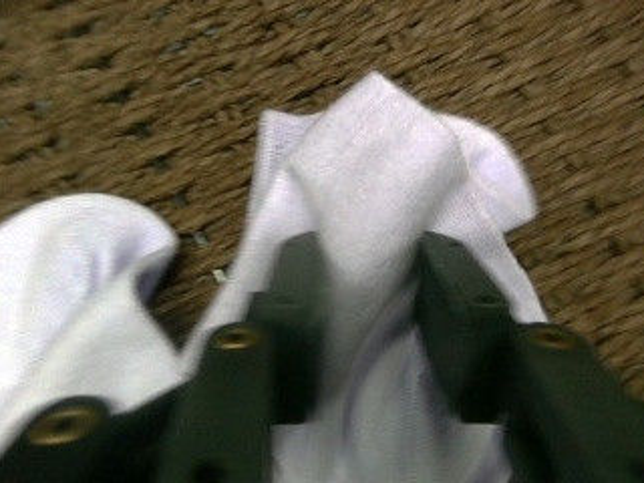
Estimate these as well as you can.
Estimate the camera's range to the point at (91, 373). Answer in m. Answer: Estimated at 0.099 m.
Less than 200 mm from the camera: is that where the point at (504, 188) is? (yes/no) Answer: Yes
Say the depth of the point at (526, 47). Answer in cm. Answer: That's 12.0 cm.
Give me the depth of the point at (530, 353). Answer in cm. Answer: Depth: 6.5 cm.
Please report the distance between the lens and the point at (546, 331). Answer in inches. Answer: 2.7 in.
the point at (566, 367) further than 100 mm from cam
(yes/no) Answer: No
